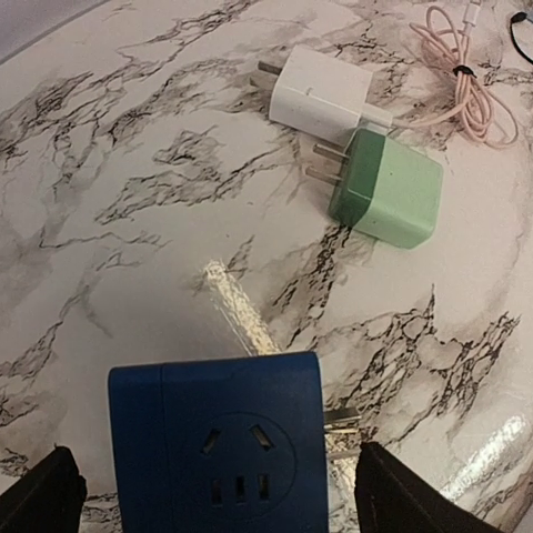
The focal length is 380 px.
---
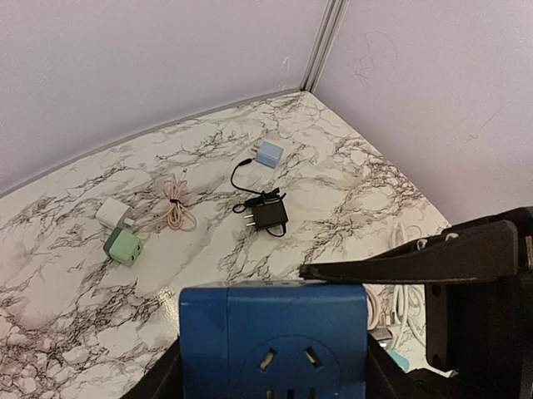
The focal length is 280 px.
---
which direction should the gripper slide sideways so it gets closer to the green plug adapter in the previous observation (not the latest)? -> right
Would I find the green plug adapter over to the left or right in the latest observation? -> left
